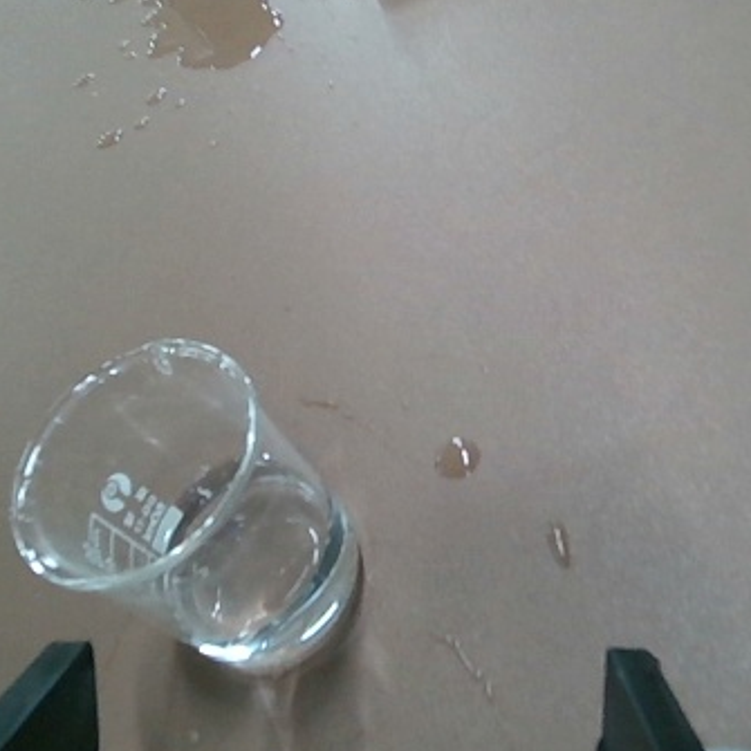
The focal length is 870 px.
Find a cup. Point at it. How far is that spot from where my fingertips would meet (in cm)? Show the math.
Where the fingertips would meet: at (358, 667), depth: about 16.4 cm
Cup: at (164, 498), depth: about 19.7 cm
Forward = object depth - fingertip depth = 19.7 - 16.4 = 3.3 cm
Right of the fingertips: about -4.6 cm
Down from the fingertips: about -2.6 cm
Straight-line distance = sqrt(forward^2 + right^2 + down^2) = sqrt(3.3^2 + (-4.6)^2 + (-2.6)^2) = 6.2 cm
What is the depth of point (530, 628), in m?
0.175
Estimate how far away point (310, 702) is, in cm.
18.0
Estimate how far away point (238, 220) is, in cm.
28.3
